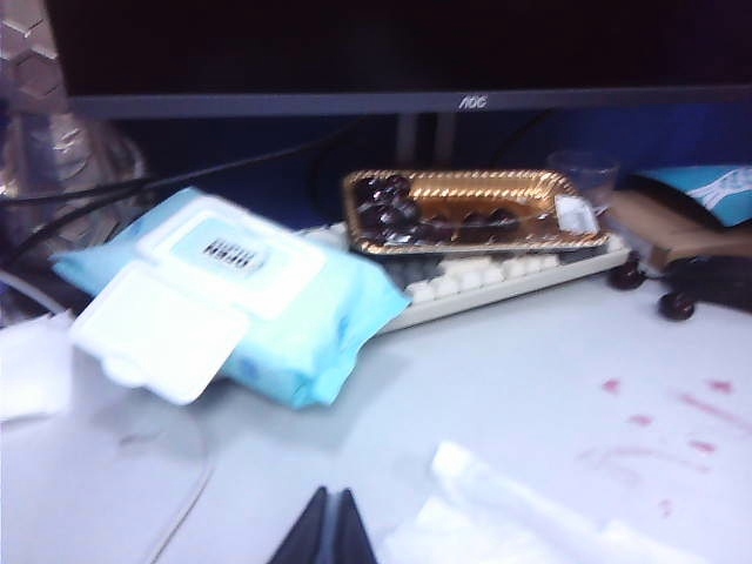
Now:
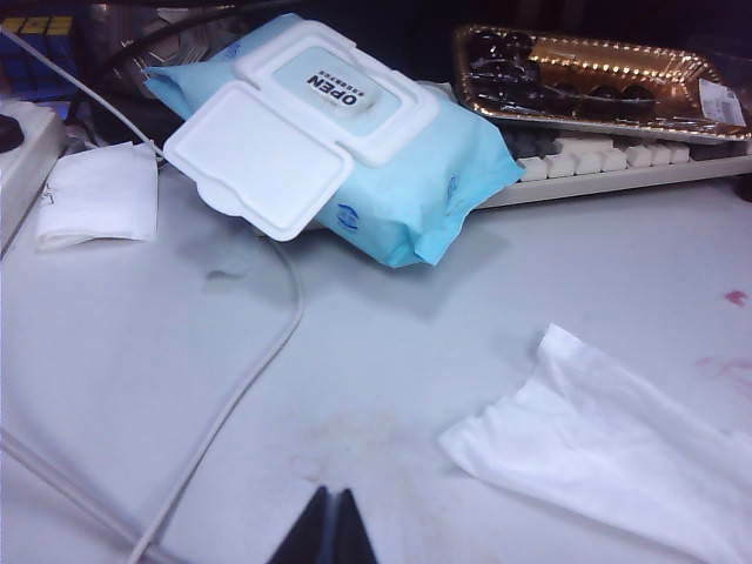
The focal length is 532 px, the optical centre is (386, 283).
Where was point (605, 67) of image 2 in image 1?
[477, 193]
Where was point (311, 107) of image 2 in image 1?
[207, 275]
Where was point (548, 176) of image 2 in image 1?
[435, 298]
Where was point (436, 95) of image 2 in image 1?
[323, 246]
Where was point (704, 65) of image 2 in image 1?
[560, 181]
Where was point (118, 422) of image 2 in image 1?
out of view
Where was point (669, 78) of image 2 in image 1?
[532, 195]
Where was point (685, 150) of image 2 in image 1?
[553, 257]
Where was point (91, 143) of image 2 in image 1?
[7, 319]
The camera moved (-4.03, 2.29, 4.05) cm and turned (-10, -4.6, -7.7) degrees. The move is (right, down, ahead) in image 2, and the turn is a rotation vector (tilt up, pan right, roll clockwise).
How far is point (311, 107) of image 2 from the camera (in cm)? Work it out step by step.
In image 1: (207, 275)
Lens distortion: small
With the camera's turn undone = (207, 275) rotated by (10, 4.6, 7.7) degrees = (259, 161)
Shift in y = 161 − 107 = 54 px
Pixels from centre = 161 − 283 = -122 px
Depth = (focal length × move down − pixels from centre × move ahead) ÷ shift = (532 × 2.29 − (-122) × 4.05) ÷ 54 = (1218.28 − (-494.1)) ÷ 54 = 1712.38 ÷ 54 = 31.7 cm
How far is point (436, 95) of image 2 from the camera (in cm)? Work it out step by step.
In image 1: (323, 246)
Lens distortion: small
With the camera's turn undone = (323, 246) rotated by (10, 4.6, 7.7) degrees = (377, 146)
Shift in x = 377 − 436 = -59 px
Pixels from centre = 377 − 386 = -9 px
Depth = (focal length × move right − pixels from centre × move ahead) ÷ shift = (532 × (-4.03) − (-9) × 4.05) ÷ (-59) = (-2143.96 − (-36.45)) ÷ (-59) = -2107.51 ÷ (-59) = 35.7 cm
